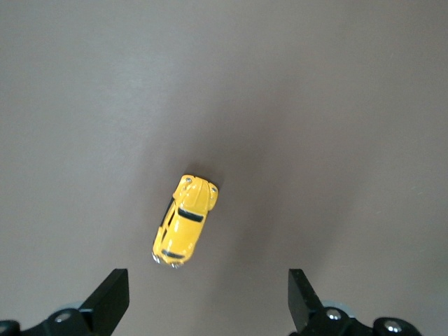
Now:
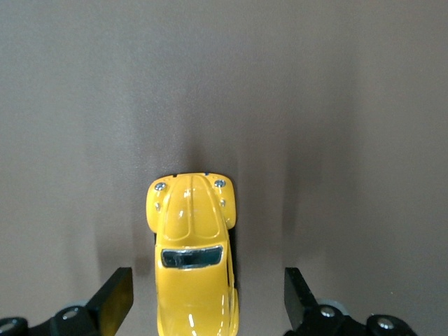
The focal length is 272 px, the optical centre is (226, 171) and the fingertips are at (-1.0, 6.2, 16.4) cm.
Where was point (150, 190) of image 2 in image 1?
[182, 179]
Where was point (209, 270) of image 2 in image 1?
[195, 223]
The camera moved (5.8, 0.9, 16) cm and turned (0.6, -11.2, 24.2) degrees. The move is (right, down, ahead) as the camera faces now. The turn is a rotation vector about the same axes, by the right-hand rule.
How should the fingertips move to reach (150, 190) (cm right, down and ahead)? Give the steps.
In image 1: (182, 179)
Lens distortion: small
Without the rotation = (182, 179) rotated by (-0.6, 11.2, -24.2) degrees = (242, 188)
Parallax in x = 242 - 150 = 92 px
Pixels from centre = 242 - 226 = 16 px
Depth = (focal length × move right - pixels from centre × move ahead) / parallax = (272 × 5.8 - 16 × 16) / 92 = (1577.6 - 256) / 92 = 1321.6 / 92 = 14.4 cm
Right of the camera = (x - centre x) × depth / focal length = (150 - 226) × 14.4 / 272 = -4.0 cm
Down from the camera = (y - centre y) × depth / focal length = (190 - 171) × 14.4 / 272 = 1.0 cm
Offset = (right, down, depth) - fingertips = (-4.0, 1.0, 14.4) - (-1.0, 6.2, 16.4) = (-3.0, -5.2, -2.0) cm
Between the fingers? no
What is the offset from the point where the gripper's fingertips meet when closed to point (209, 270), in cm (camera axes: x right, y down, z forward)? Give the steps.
In image 1: (195, 223)
Lens distortion: small
Without the rotation = (195, 223) rotated by (-0.6, 11.2, -24.2) degrees = (272, 223)
Parallax in x = 272 - 209 = 63 px
Pixels from centre = 272 - 226 = 46 px
Depth = (focal length × move right - pixels from centre × move ahead) / parallax = (272 × 5.8 - 46 × 16) / 63 = (1577.6 - 736) / 63 = 841.6 / 63 = 13.4 cm
Right of the camera = (x - centre x) × depth / focal length = (209 - 226) × 13.4 / 272 = -0.8 cm
Down from the camera = (y - centre y) × depth / focal length = (270 - 171) × 13.4 / 272 = 4.9 cm
Offset = (right, down, depth) - fingertips = (-0.8, 4.9, 13.4) - (-1.0, 6.2, 16.4) = (0.2, -1.3, -3.0) cm
Between the fingers? maybe
